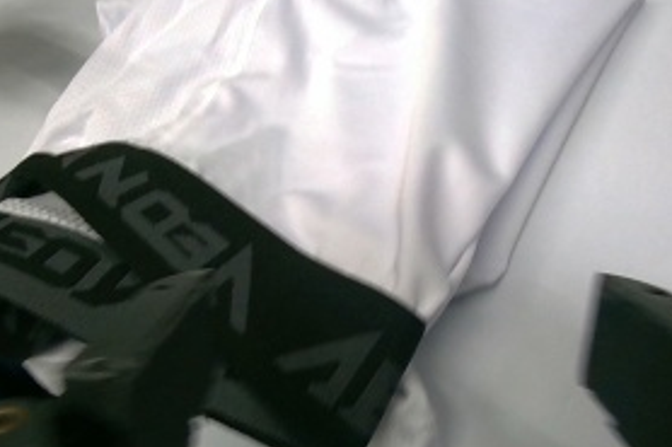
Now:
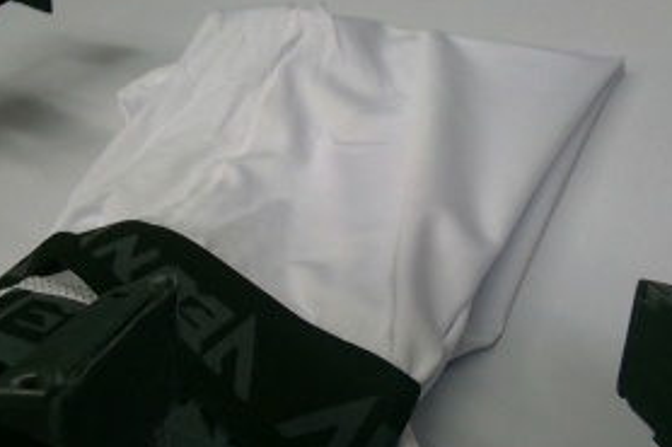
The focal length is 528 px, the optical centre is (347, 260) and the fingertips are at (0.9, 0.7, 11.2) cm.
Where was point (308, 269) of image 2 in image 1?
[307, 199]
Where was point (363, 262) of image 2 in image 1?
[366, 193]
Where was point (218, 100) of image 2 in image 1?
[208, 13]
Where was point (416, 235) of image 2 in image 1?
[423, 167]
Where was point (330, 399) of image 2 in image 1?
[332, 333]
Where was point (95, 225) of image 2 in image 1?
[77, 146]
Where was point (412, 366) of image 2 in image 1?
[418, 301]
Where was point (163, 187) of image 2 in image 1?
[149, 107]
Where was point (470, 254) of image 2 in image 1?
[478, 189]
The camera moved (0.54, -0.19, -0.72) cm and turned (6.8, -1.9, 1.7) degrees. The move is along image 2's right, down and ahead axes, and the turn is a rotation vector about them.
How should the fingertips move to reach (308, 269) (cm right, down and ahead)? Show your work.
Same point in image 1: (307, 199)
Lens distortion: small
Without the rotation = (307, 199) rotated by (-6.8, 1.9, -1.7) degrees = (324, 263)
Shift in x = 324 - 308 = 16 px
Pixels from centre = 324 - 347 = -23 px
Depth = (focal length × move right - pixels from centre × move ahead) / shift = (528 × 0.54 - (-23) × (-0.72)) / 16 = (285.12 - 16.56) / 16 = 268.56 / 16 = 16.8 cm
Right of the camera = (x - centre x) × depth / focal length = (308 - 347) × 16.8 / 528 = -1.2 cm
Down from the camera = (y - centre y) × depth / focal length = (269 - 260) × 16.8 / 528 = 0.3 cm
Offset = (right, down, depth) - fingertips = (-1.2, 0.3, 16.8) - (0.9, 0.7, 11.2) = (-2.1, -0.4, 5.6) cm
If I closed now, would that point be between the fingertips? no
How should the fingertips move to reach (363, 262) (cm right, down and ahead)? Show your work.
Same point in image 1: (366, 193)
Lens distortion: small
Without the rotation = (366, 193) rotated by (-6.8, 1.9, -1.7) degrees = (382, 255)
Shift in x = 382 - 363 = 19 px
Pixels from centre = 382 - 347 = 35 px
Depth = (focal length × move right - pixels from centre × move ahead) / shift = (528 × 0.54 - 35 × (-0.72)) / 19 = (285.12 - (-25.2)) / 19 = 310.32 / 19 = 16.3 cm
Right of the camera = (x - centre x) × depth / focal length = (363 - 347) × 16.3 / 528 = 0.5 cm
Down from the camera = (y - centre y) × depth / focal length = (262 - 260) × 16.3 / 528 = 0.1 cm
Offset = (right, down, depth) - fingertips = (0.5, 0.1, 16.3) - (0.9, 0.7, 11.2) = (-0.4, -0.6, 5.1) cm
If I closed now, would that point be between the fingertips? no
